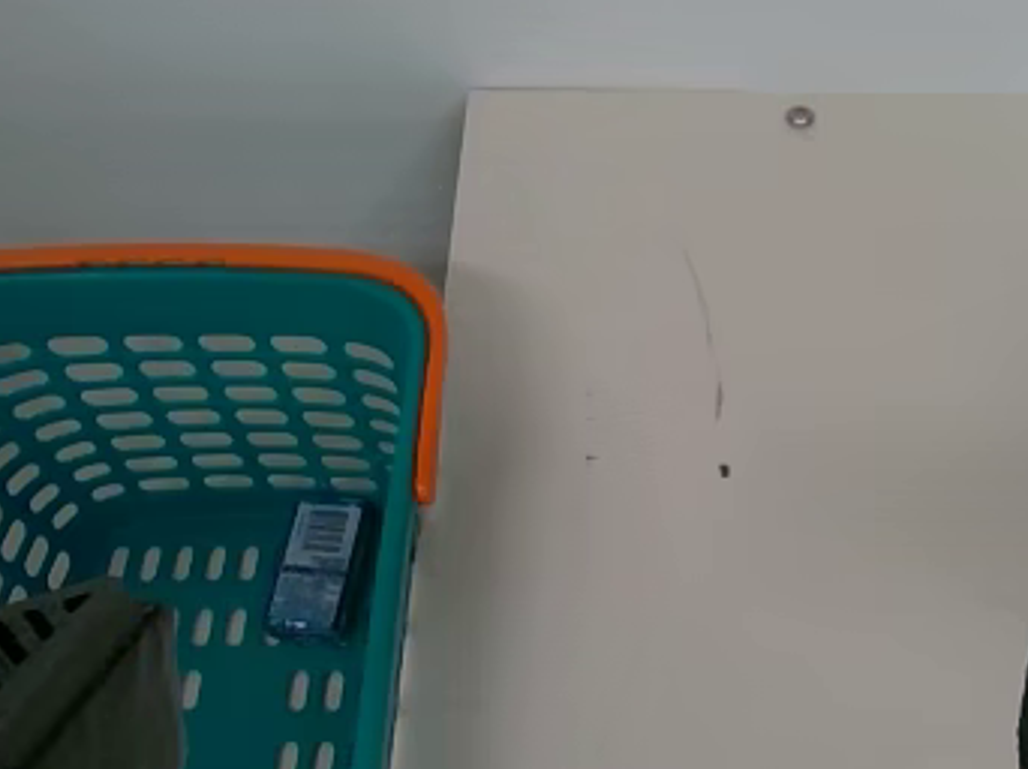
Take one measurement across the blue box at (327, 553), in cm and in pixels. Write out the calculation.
Physical size ≈ 7.4 cm
Edges: (307, 637), (340, 503)
Size in pixels = √((340 - 307)² + (637 - 503)²) = 138 px
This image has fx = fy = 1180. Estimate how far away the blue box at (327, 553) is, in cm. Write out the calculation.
Depth = focal length × physical size / size in pixels = 1180 × 7.4 / 138 = 63.3 cm
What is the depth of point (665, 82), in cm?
59.8
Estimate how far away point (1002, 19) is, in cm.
56.4
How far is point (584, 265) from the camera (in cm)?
55.1
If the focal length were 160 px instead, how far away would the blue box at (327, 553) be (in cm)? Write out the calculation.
Depth = focal length × physical size / size in pixels = 160 × 7.4 / 138 = 8.6 cm
